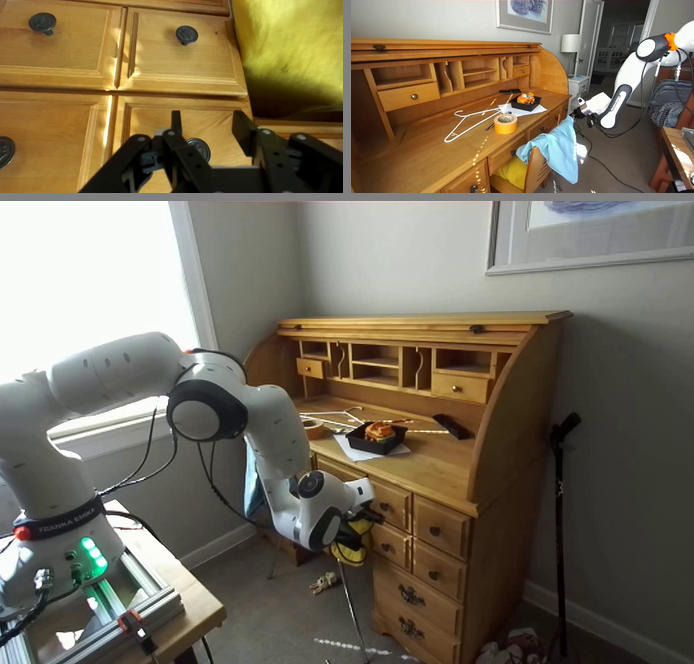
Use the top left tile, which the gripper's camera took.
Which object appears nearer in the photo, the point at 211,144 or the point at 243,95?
the point at 211,144

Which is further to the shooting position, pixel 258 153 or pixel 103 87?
pixel 103 87

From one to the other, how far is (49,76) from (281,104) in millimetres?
403

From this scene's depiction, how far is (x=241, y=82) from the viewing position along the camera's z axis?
0.273m

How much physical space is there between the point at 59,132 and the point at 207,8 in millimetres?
282

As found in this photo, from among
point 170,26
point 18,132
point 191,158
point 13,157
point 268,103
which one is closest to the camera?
point 191,158

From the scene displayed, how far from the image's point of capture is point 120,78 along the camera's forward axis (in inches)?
9.90

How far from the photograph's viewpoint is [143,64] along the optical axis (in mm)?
259

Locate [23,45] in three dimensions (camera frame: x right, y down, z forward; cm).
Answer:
(-18.7, -6.5, 24.6)

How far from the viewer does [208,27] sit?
0.304 meters

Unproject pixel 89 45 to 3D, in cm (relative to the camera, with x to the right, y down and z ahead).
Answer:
(-11.0, -6.9, 25.9)

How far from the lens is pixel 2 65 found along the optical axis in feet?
0.765

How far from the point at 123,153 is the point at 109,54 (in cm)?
18.8

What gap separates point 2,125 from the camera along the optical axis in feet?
0.666

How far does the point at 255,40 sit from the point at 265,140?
0.619 ft

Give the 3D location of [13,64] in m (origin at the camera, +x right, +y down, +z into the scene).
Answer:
(-0.190, -0.040, 0.235)

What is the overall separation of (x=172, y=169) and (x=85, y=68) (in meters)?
0.191

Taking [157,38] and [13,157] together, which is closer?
[13,157]

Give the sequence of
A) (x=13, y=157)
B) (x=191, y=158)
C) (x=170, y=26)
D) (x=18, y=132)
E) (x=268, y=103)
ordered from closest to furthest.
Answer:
(x=191, y=158) → (x=13, y=157) → (x=18, y=132) → (x=170, y=26) → (x=268, y=103)

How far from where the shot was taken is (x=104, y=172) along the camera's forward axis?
0.090 metres

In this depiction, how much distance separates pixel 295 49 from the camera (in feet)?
0.856

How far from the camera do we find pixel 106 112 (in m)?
0.230

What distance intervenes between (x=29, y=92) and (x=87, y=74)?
66mm
